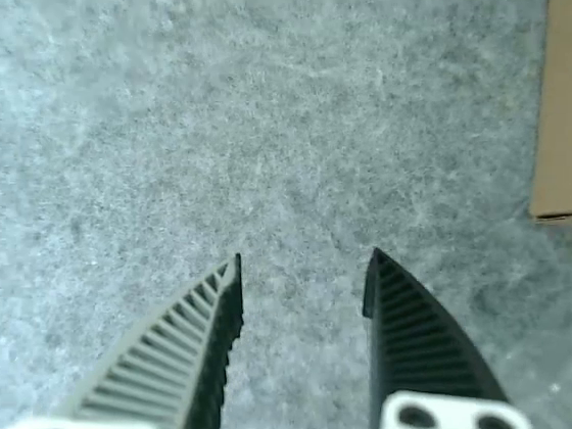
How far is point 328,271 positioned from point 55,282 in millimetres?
125

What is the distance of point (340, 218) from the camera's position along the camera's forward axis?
0.688 feet

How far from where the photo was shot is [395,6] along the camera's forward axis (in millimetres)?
225

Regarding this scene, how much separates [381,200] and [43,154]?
0.531 ft

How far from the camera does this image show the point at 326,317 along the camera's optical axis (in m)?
0.201

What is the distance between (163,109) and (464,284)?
0.161 meters

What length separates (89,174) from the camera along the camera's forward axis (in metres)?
0.220

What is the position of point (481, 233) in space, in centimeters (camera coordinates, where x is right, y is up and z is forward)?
(8.7, -0.8, 20.3)

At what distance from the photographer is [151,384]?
0.087 metres

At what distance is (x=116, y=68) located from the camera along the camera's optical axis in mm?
229

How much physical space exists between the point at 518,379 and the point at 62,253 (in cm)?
20.5

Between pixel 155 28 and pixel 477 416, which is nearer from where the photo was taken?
pixel 477 416

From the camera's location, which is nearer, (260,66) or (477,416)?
(477,416)

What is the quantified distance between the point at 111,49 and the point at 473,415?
226 mm

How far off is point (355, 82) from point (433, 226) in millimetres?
78

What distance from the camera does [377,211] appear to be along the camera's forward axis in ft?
0.683

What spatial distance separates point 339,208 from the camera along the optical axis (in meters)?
0.210

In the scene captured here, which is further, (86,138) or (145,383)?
(86,138)

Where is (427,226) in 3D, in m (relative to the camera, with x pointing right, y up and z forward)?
(0.064, -0.005, 0.205)

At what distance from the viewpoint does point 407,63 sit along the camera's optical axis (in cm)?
22.0

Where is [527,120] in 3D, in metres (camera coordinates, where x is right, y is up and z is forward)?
(0.111, 0.043, 0.211)
